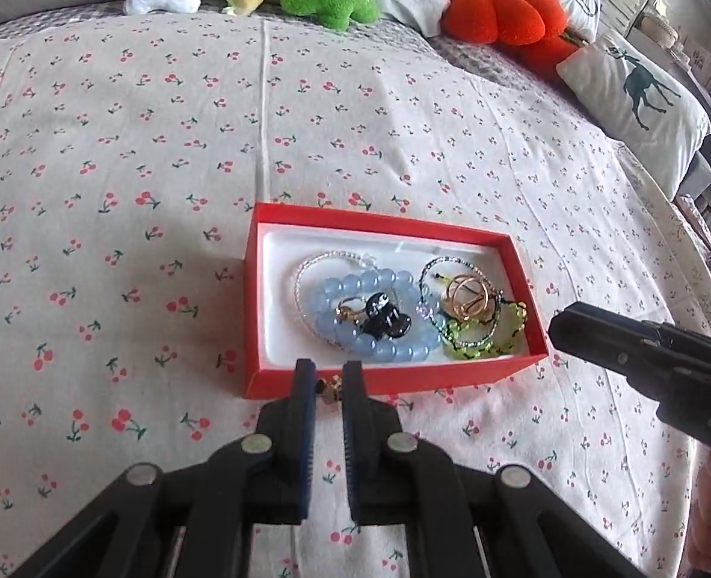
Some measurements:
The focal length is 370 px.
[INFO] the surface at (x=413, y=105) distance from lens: 14.6 inches.
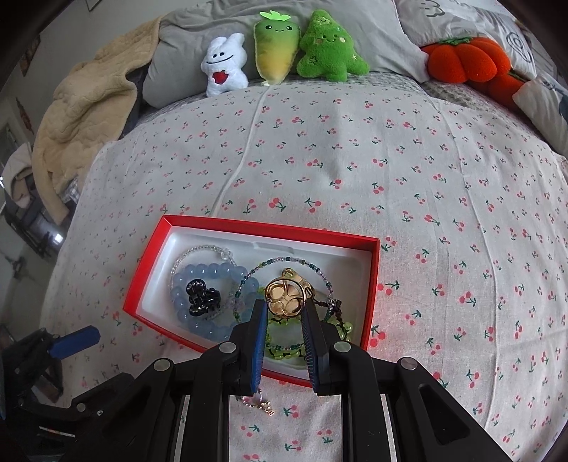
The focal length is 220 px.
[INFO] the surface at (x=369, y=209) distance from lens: 7.6 inches.
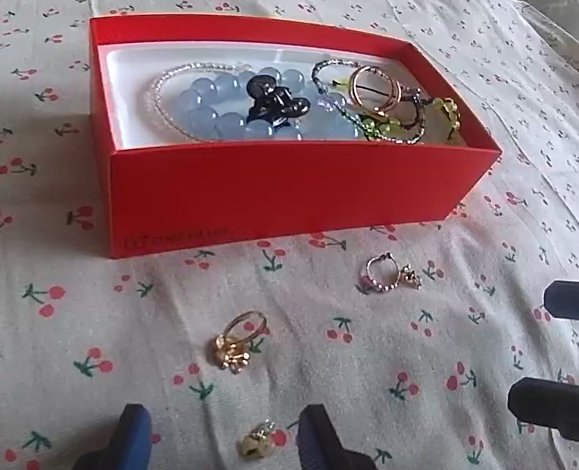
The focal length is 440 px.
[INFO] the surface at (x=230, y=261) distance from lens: 6.7 inches.
